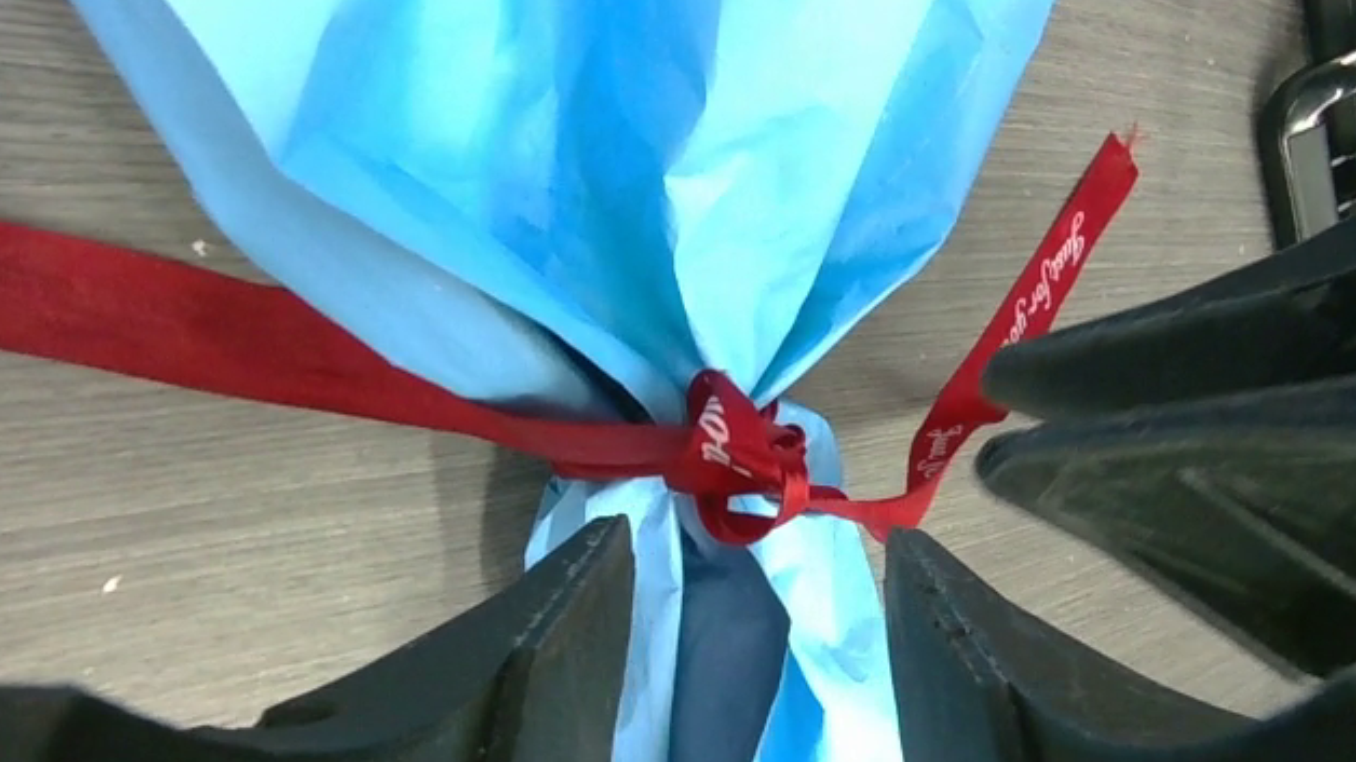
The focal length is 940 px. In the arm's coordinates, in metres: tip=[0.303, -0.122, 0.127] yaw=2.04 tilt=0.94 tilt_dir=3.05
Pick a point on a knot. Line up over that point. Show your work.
Knot: at (741, 460)
Where the gripper would land: (557, 472)
Error right in the picture ~ 0.018 m
Error up in the picture ~ 0.007 m
Picture right, in the arm's axes = (cos(yaw), sin(yaw)) = (cos(2.04), sin(2.04)) = (-0.452, 0.892)
Picture up, in the arm's axes = (-sin(yaw), cos(yaw)) = (-0.892, -0.452)
Move = error right * picture right + error up * picture up = 0.018 * (-0.452, 0.892) + 0.007 * (-0.892, -0.452) = (-0.014, 0.013) m
Goal = tip + move = (0.303, -0.122) + (-0.014, 0.013) = (0.289, -0.109) m
Distance to move = sqrt((-0.014)**2 + 0.013**2) = 0.019 m
Lined up already (within 0.02 m)? 0.019 < 0.02, so yes
